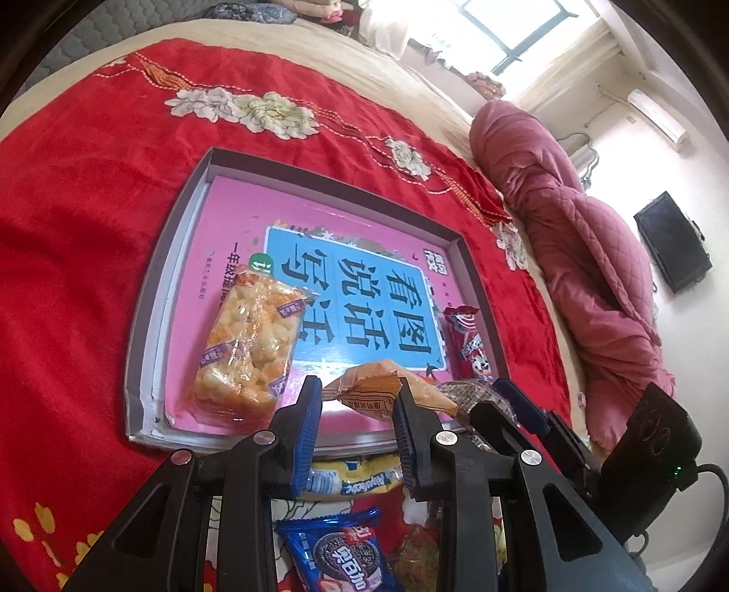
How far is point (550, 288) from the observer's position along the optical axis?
22.26 inches

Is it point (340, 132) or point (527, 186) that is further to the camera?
point (527, 186)

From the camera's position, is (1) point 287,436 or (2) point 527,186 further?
(2) point 527,186

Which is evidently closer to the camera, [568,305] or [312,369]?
[312,369]

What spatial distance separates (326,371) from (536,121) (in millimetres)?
856

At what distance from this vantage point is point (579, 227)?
1.641ft

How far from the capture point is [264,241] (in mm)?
205

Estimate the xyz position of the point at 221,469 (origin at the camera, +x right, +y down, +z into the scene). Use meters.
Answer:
(-0.040, 0.046, 0.066)

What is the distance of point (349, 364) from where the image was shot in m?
0.195

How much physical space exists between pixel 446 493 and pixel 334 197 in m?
0.257

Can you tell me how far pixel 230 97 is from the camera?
0.855ft

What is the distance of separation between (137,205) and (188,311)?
9.6 centimetres

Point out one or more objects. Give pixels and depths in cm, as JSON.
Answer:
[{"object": "red snack bar", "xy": [469, 346], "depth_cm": 24.6}, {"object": "grey box lid", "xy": [151, 292], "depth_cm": 12.5}, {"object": "blue cookie pack", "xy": [342, 553], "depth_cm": 11.7}, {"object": "pink quilt", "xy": [583, 237], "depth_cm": 49.7}, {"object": "yellow wrapper", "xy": [356, 478], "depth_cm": 13.9}]

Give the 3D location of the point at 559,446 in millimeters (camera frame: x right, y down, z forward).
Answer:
(153, 102, 156)

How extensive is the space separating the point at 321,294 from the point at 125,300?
0.464 ft

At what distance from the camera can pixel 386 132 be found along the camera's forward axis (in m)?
0.417

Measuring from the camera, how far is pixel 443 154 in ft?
1.516

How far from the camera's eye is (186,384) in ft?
0.430
